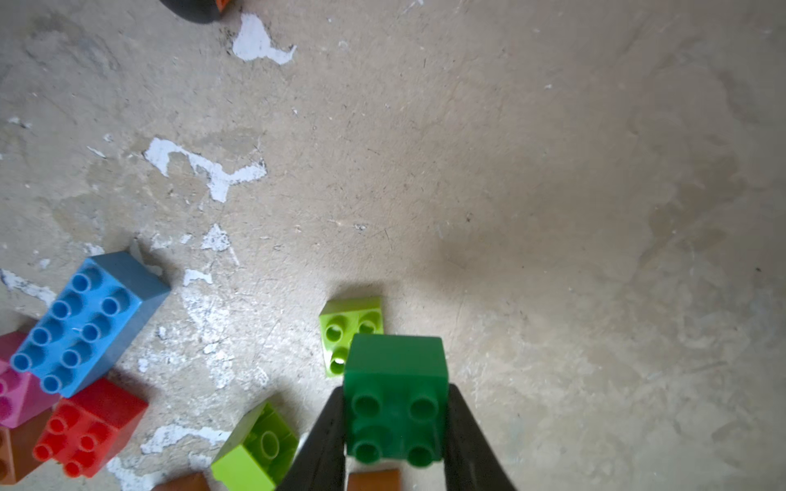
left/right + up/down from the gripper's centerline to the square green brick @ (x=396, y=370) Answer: The gripper is lined up with the square green brick @ (x=396, y=370) once it moves 1 mm right and 19 mm up.
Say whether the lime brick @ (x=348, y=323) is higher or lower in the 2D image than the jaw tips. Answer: The lime brick @ (x=348, y=323) is higher in the 2D image.
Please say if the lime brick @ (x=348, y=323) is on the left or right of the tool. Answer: To center on the lime brick @ (x=348, y=323), the arm must translate left.
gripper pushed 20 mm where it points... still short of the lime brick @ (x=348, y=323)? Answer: Yes
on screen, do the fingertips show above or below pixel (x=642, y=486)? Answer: The fingertips appear above pixel (x=642, y=486) in the 2D image.
